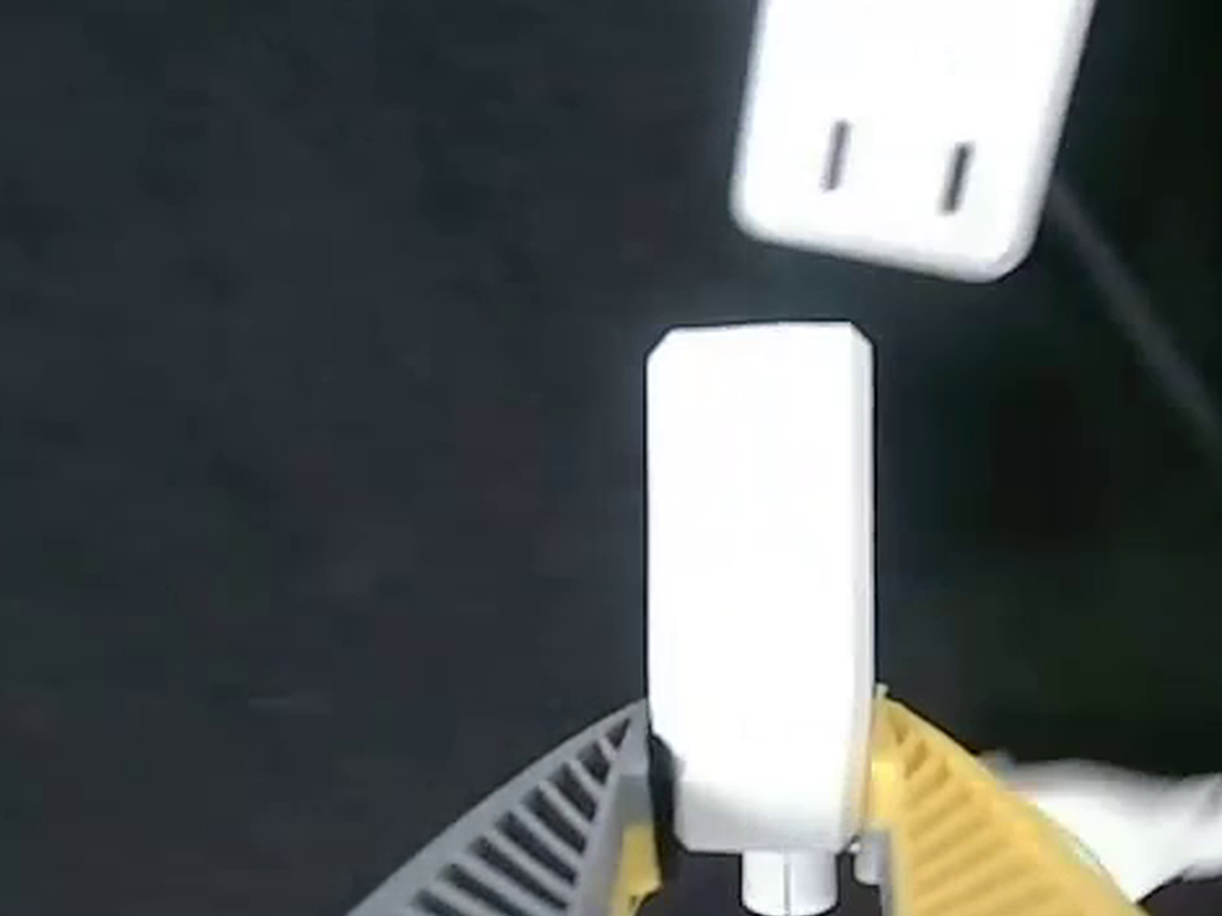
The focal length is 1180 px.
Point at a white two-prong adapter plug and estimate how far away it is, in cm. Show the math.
Position in the image: (756, 574)
Endpoints: (647, 620), (873, 620)
Size in pixels = 873 - 647 = 226 px
True size: about 2.3 cm
Depth = focal length * true size / size in pixels = 1180 * 2.3 / 226 = 12.0 cm
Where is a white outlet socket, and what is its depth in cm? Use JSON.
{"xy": [919, 94], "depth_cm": 11.3}
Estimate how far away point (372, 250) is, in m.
0.14
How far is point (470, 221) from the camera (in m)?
0.14
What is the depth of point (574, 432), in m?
0.15
